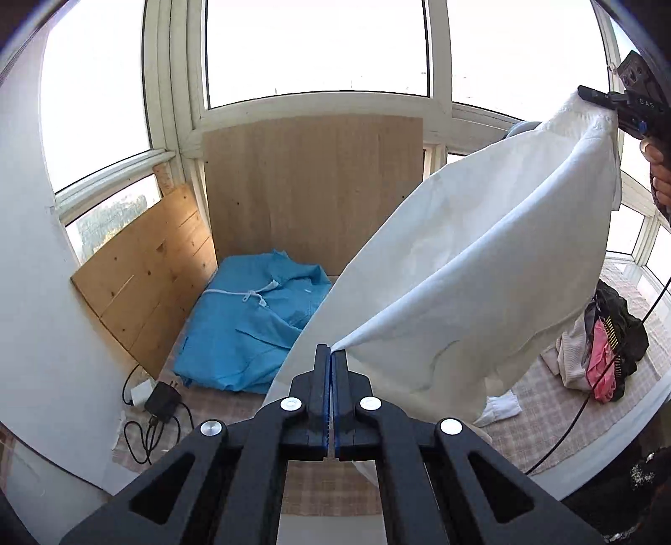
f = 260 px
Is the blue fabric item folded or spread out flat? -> The blue fabric item is folded into a bundle.
Which of the spot at [382, 207] and the white garment at [482, 268] is the camera farther from? -> I think the spot at [382, 207].
how far away is the folded blue garment at [252, 331] from the camera in this shot -> About 17.0 inches from the camera.
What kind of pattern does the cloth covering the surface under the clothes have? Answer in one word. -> Checkered
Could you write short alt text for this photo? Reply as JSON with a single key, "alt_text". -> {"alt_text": "A black gripper holds up a pale piece of fabric near curved windows, with other cloth items and wooden boards around it."}
In this picture, how far from the camera is the spot at [456, 444]? -> Close to 2.1 inches.
